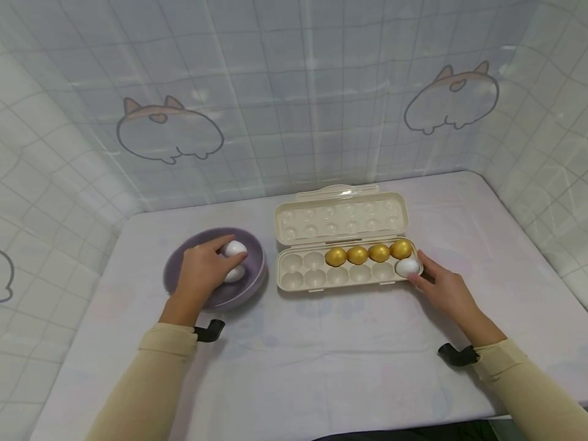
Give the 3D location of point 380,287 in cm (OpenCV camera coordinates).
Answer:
(18.0, 15.5, 57.5)

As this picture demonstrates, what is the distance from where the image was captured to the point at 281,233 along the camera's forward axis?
2.182 ft

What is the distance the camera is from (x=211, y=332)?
0.503 metres

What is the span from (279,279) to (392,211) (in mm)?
308

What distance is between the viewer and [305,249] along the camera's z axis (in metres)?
0.642

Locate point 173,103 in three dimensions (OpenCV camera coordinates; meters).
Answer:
(-0.231, -0.249, 0.577)

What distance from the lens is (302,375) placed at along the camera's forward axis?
0.505m

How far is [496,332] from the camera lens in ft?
1.366

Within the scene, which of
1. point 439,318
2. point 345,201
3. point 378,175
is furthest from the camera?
point 378,175

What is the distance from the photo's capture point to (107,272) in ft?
2.379

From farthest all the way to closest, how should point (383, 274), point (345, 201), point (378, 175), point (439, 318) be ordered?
point (378, 175), point (345, 201), point (383, 274), point (439, 318)

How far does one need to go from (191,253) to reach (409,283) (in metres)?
0.423

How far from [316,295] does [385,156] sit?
0.420 meters

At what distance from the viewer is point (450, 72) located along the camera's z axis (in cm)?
52.9

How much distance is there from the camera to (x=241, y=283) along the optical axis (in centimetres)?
62.0

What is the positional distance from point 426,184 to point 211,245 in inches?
22.84

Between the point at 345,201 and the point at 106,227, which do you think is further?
the point at 106,227

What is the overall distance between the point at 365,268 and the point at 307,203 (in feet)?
0.692

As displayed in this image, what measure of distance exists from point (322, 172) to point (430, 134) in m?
0.285

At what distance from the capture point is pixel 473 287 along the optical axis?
0.545m

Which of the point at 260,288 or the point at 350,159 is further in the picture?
the point at 350,159

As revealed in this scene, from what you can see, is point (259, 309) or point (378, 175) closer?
point (259, 309)

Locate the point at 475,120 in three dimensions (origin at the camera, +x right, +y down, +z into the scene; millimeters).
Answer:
(429, -262, 631)
